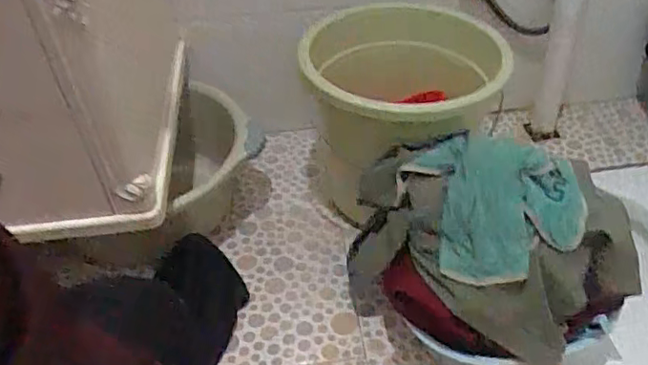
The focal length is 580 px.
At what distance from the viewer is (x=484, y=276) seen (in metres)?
0.64

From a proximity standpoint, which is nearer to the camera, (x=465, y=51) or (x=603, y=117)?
(x=465, y=51)

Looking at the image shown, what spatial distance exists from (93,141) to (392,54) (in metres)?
0.52

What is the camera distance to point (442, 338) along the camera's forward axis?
694 mm

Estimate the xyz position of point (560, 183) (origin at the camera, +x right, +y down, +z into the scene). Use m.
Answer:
(0.276, 0.002, 0.658)

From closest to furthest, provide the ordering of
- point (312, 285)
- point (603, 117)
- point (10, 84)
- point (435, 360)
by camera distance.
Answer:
point (10, 84) → point (435, 360) → point (312, 285) → point (603, 117)

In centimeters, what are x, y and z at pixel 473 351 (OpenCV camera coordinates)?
(18.1, 20.4, 68.7)

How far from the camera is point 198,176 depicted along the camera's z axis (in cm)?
105.0

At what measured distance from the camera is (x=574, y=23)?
3.453ft

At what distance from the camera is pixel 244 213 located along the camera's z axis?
3.353 ft

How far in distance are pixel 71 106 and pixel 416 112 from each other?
1.342 feet

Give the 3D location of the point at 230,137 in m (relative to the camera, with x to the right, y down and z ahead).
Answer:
(-0.154, -0.075, 0.967)

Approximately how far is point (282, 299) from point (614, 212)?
478 mm

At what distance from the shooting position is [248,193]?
104.3 centimetres

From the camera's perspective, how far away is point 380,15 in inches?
34.07

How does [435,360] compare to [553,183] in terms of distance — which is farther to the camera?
[435,360]

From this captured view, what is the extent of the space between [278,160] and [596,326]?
2.044 feet

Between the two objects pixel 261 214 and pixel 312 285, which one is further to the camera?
pixel 261 214

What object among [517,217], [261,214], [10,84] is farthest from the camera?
[261,214]

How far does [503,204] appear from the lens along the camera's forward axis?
64.6 cm

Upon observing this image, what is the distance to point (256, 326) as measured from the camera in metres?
0.85

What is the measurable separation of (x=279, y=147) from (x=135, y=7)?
0.36m

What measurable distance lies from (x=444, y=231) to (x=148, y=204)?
356 millimetres
